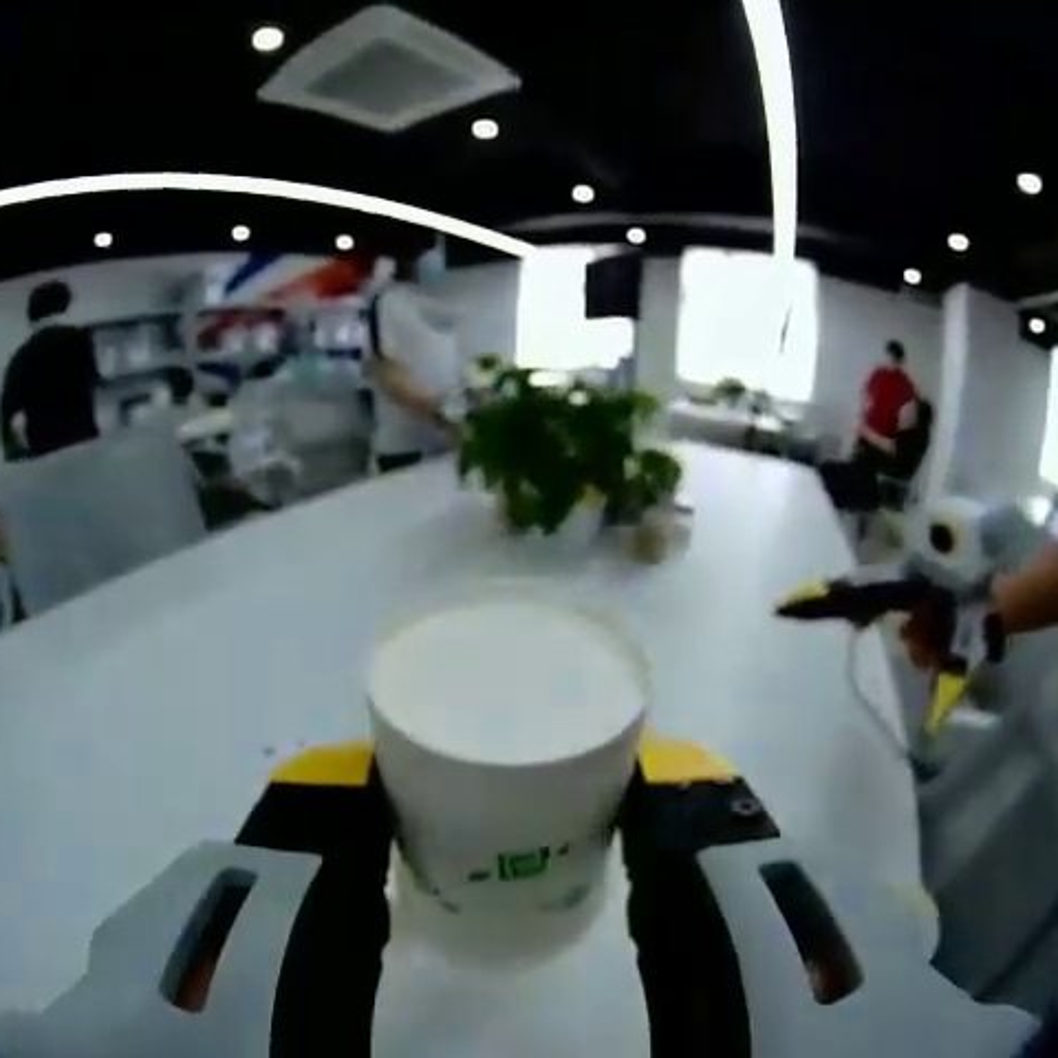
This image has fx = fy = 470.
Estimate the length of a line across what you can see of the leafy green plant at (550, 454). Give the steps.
Physical size ≈ 36.4 cm
Endpoints: (463, 435), (676, 482)
Apparent size = sqrt((676 - 463)^2 + (482 - 435)^2) = 218 px
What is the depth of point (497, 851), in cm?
7.1
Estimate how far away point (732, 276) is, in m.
4.089
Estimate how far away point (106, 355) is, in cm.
304.9
